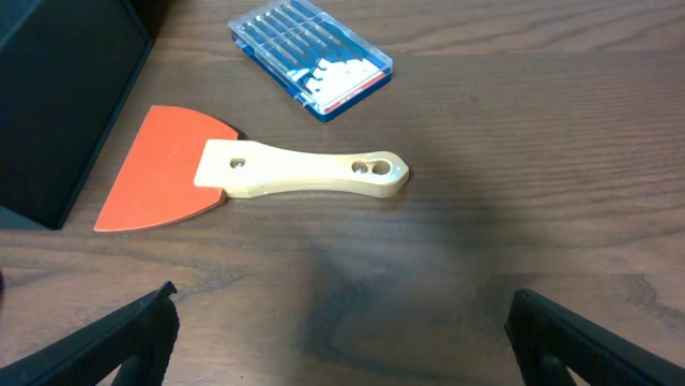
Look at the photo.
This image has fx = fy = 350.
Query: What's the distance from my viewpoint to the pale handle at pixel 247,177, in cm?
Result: 21 cm.
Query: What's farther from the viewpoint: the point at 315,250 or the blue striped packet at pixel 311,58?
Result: The blue striped packet at pixel 311,58.
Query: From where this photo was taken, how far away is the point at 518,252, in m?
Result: 0.19 m.
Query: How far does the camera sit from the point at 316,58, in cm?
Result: 27 cm.
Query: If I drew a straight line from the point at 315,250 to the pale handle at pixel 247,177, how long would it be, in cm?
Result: 6 cm.
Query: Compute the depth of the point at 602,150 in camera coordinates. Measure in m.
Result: 0.23 m.
